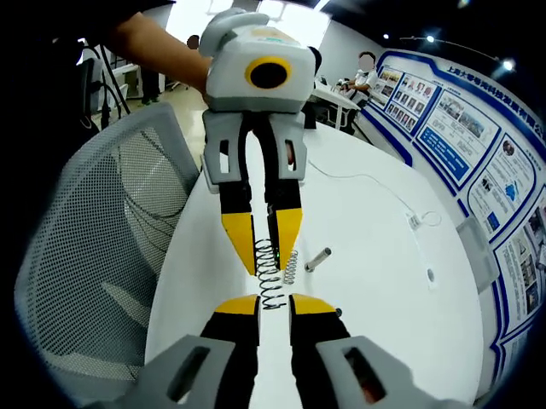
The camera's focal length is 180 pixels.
**4.3 inches — is the spot at pixel (x=197, y=227) closer than that to the camera? (yes/no)**
No

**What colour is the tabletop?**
The tabletop is white.

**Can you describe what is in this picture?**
A gripper with yellow-tipped fingers is at the bottom of the view, facing another similar gripper with a spring between them, above a white table in a room with display boards on the wall.

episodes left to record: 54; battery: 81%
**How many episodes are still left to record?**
54 episodes

